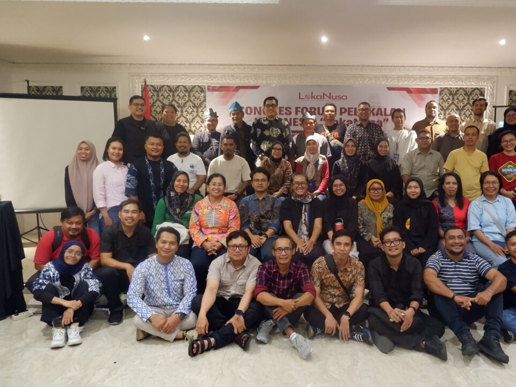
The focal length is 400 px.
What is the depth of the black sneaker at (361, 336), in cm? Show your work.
Edge pixels: (350, 333), (372, 340)
Physical size parallel to the image plane ~ 17.4 cm
Size in the image = sqrt((372 - 350)**2 + (340 - 333)**2) = 23 px
Distance from the camera = focal length * physical size / size in the image = 400 * 17.4 / 23 = 302.6 cm
